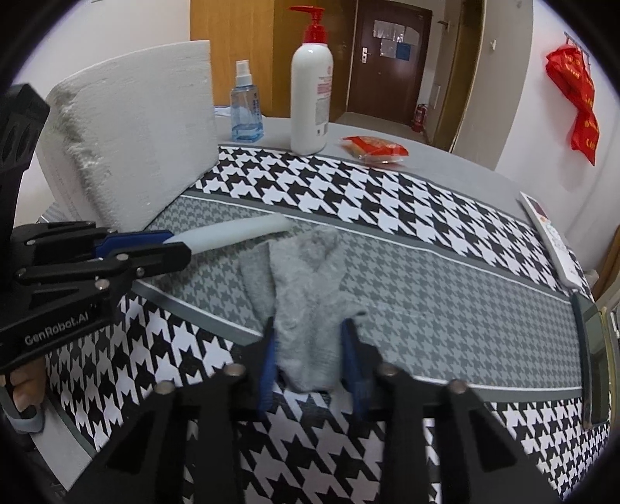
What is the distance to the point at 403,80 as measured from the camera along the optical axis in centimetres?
246.2

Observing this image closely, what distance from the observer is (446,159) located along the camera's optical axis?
1.051 feet

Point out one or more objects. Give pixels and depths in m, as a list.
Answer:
- grey sock [306, 294]: 0.110 m
- houndstooth cloth [445, 314]: 0.141 m

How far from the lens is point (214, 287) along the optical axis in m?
0.149

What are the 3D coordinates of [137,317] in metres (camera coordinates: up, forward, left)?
(-0.037, 0.128, 0.118)

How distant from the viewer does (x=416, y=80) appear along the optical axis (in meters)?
2.385

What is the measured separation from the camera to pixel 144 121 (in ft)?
0.442

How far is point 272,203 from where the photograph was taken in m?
0.210

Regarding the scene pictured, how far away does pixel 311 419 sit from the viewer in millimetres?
101

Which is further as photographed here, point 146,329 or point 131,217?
point 131,217

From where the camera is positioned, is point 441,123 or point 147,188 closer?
point 147,188

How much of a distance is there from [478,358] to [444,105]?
2738 millimetres

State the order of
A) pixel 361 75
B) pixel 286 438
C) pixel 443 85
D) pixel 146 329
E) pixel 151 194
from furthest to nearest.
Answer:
pixel 361 75, pixel 443 85, pixel 151 194, pixel 146 329, pixel 286 438

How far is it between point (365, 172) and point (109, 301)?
26.7 cm

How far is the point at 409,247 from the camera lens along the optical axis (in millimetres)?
181

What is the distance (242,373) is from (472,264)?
19.6 centimetres

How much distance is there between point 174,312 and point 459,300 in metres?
0.199

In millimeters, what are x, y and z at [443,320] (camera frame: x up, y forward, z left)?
(-38, 139, -90)
